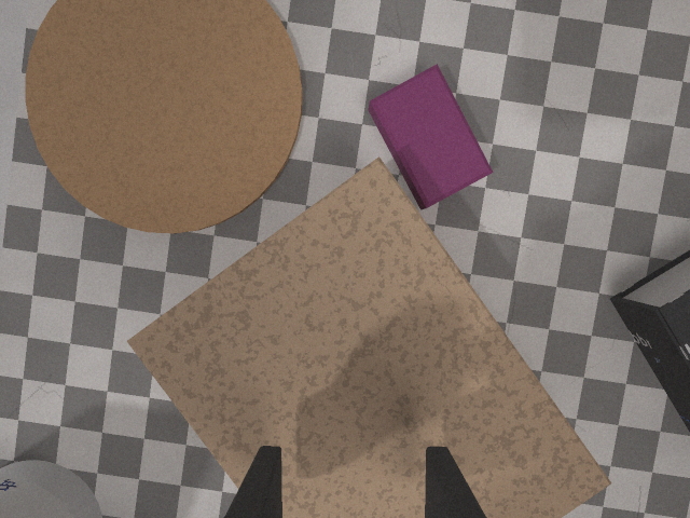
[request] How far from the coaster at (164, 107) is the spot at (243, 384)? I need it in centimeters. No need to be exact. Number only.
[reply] 11
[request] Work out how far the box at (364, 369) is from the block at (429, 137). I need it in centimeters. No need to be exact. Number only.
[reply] 8
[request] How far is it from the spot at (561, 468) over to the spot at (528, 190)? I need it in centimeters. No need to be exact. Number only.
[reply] 10
